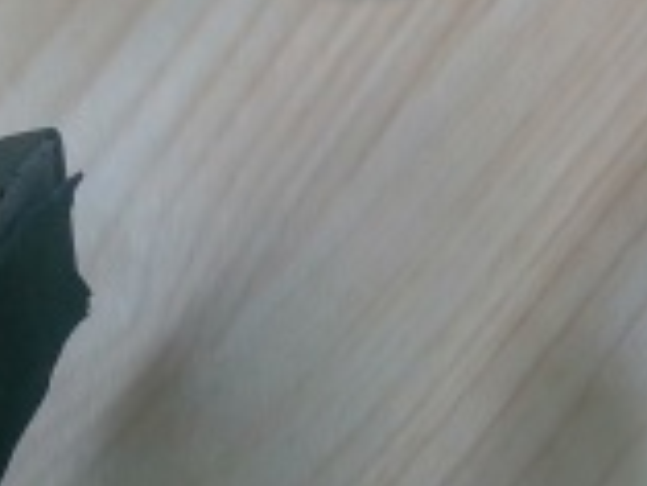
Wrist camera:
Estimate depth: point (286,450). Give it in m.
0.113 m.
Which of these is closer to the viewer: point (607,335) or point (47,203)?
Point (47,203).
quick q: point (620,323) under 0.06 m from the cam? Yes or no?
No.
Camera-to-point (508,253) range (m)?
0.123 m.
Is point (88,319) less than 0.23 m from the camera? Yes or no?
Yes.
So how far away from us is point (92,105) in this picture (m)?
0.132 m.
